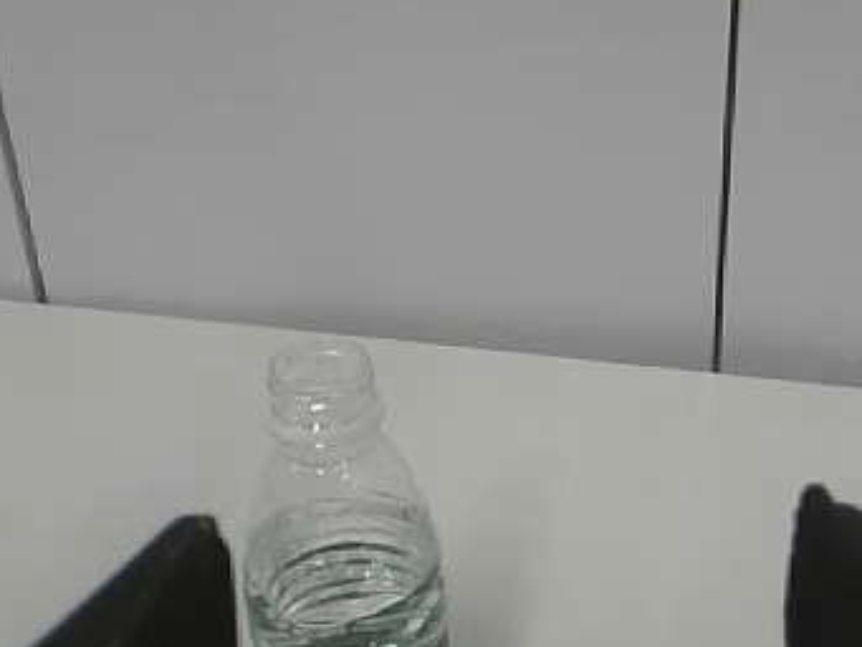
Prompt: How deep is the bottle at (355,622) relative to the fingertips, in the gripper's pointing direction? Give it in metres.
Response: 0.189 m

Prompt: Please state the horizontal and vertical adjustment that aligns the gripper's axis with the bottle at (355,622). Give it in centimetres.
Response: Left by 4.2 cm, then down by 15.5 cm

